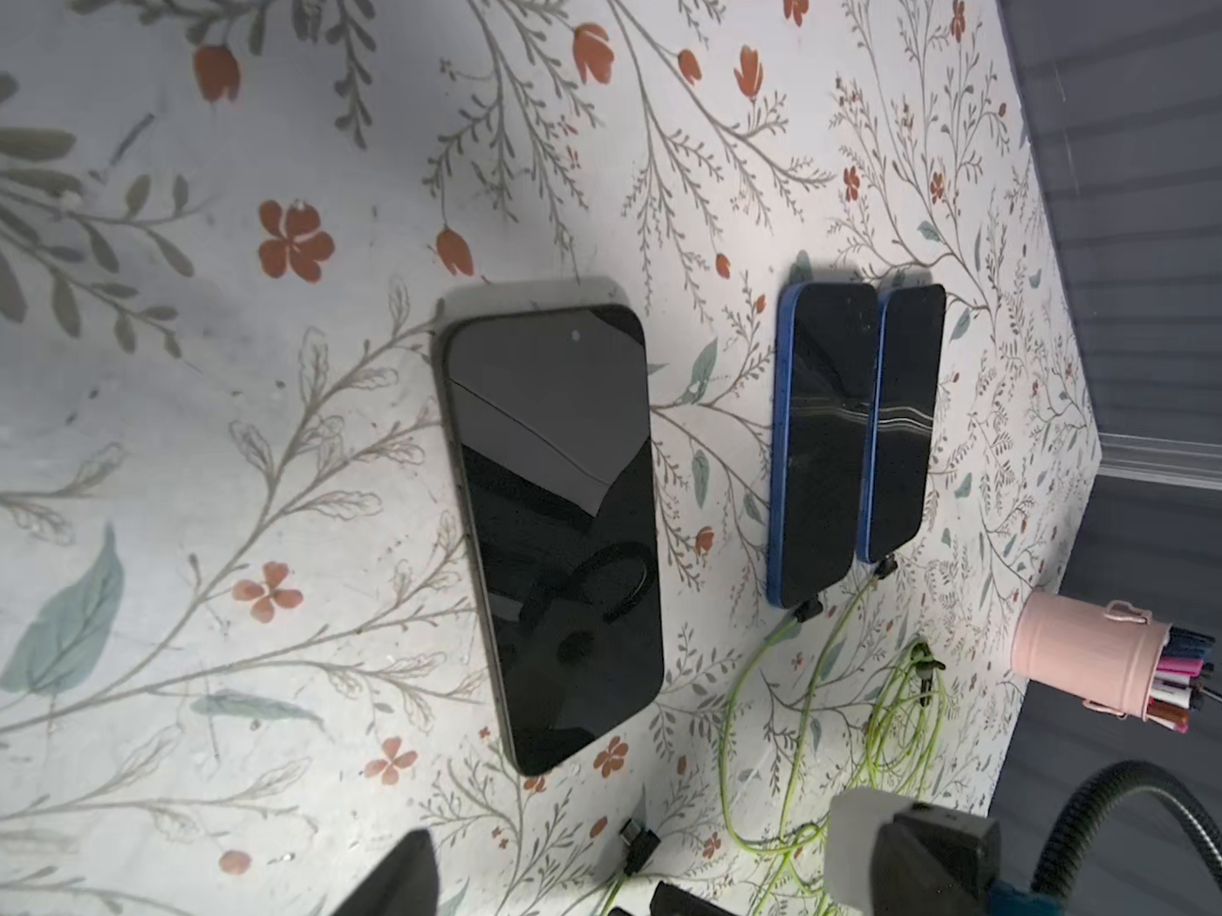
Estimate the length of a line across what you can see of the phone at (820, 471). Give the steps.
True span ≈ 14.6 cm
Opposite edges: (815, 594), (829, 283)
Span in the image = √((829 − 815)² + (594 − 283)²) = 311 px
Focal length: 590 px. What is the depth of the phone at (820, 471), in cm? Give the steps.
Depth = focal length × true span ÷ span in the image = 590 × 14.6 ÷ 311 = 27.7 cm
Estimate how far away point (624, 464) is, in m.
0.209
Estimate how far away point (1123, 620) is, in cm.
56.9
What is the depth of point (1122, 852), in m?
0.646
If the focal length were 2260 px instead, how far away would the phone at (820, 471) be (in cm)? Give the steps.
Depth = focal length × true span ÷ span in the image = 2260 × 14.6 ÷ 311 = 106.1 cm
